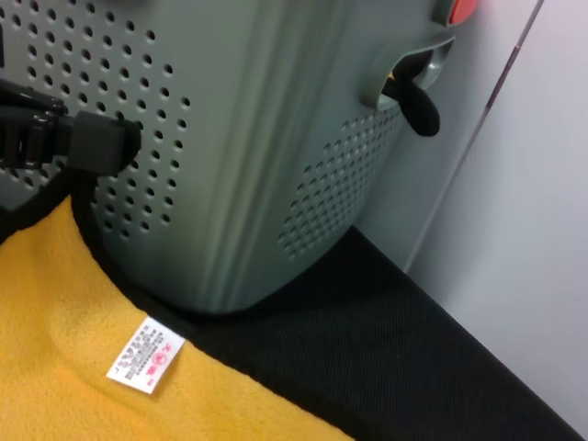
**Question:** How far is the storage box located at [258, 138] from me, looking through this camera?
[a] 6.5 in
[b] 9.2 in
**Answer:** [b]

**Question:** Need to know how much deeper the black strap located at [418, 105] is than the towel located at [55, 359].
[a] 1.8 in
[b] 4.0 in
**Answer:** [a]

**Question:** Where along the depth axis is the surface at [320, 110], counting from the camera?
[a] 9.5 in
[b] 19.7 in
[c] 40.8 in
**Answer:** [a]

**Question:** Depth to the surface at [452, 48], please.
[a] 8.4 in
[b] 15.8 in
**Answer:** [b]

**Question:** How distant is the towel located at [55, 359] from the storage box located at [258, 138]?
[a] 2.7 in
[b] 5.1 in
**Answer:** [b]

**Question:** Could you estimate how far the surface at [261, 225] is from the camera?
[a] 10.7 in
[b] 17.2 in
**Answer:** [a]

